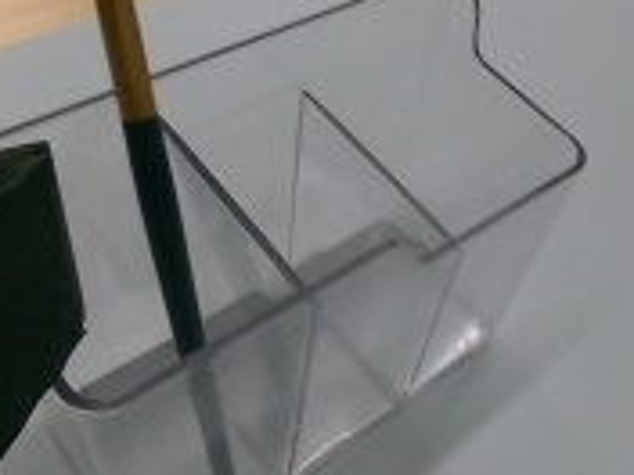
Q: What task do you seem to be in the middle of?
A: I seem to be putting a thin stick into a compartment of a clear organizer, or taking it out.
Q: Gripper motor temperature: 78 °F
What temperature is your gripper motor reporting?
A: My gripper motor is reporting 78 °F.
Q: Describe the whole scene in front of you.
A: A clear plastic container with thin dividers sits on a plain grey surface. A slender stick, brownish-gold above and dark green below, reaches down into one of its compartments. A dark object pokes in at the left edge, and a bit of light wood-coloured surface shows in the top left corner.
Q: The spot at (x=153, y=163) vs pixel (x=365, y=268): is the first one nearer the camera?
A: No.
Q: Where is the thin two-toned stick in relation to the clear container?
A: The stick is standing in a compartment at the left part of the clear container.
